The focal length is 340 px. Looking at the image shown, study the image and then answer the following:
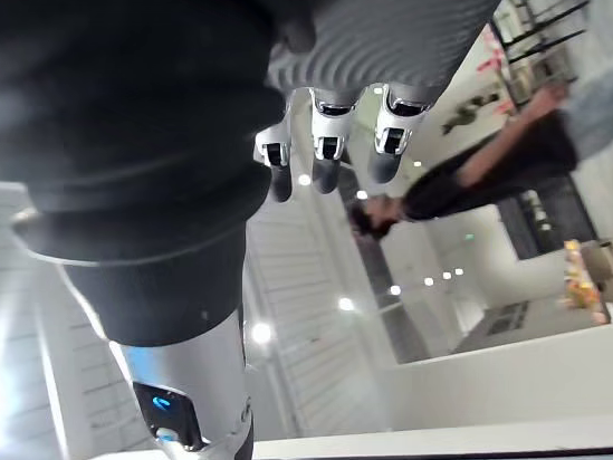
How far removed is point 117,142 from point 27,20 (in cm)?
1.4

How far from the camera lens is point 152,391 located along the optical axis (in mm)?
64

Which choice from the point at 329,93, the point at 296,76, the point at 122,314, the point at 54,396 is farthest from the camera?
the point at 54,396

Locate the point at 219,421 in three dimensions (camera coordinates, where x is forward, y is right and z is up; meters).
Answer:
(0.072, -0.019, -0.042)

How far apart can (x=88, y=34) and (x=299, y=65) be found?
4.6 cm

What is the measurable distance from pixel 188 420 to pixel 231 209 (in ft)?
0.15

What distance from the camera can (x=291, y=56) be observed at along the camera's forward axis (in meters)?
0.07

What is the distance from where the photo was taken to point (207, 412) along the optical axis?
6.9 cm

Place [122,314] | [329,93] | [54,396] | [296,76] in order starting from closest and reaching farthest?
1. [122,314]
2. [296,76]
3. [329,93]
4. [54,396]

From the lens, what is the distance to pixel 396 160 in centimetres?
17.4

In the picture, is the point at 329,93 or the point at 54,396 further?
the point at 54,396

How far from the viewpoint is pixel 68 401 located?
1324mm

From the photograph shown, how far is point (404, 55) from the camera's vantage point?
0.08 metres

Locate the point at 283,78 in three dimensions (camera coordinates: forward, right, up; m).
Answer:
(0.081, -0.006, 0.036)

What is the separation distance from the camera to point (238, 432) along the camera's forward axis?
0.08 m

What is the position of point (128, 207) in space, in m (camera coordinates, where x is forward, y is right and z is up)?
(0.047, -0.025, 0.003)

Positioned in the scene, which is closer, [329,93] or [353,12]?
[353,12]

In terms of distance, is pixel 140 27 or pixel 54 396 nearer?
pixel 140 27

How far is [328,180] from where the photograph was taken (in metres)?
0.19

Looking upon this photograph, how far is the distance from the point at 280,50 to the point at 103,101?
0.115ft

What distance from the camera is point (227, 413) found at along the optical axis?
0.07m
